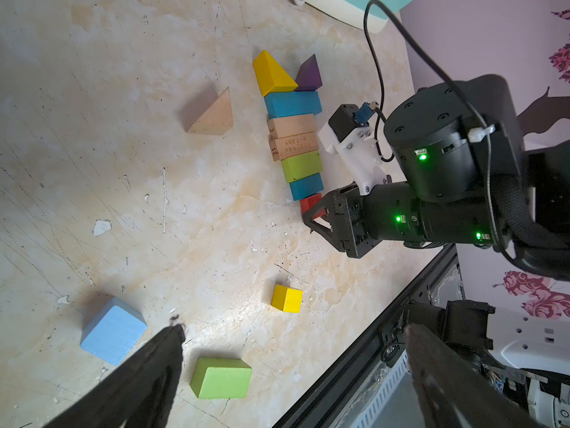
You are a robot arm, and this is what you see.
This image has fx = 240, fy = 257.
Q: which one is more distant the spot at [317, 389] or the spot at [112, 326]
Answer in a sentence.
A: Between the spot at [317, 389] and the spot at [112, 326], the greater distance from the camera belongs to the spot at [317, 389].
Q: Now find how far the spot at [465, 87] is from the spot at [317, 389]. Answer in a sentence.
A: The distance of the spot at [317, 389] from the spot at [465, 87] is about 35.9 centimeters.
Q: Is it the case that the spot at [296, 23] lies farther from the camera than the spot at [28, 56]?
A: yes
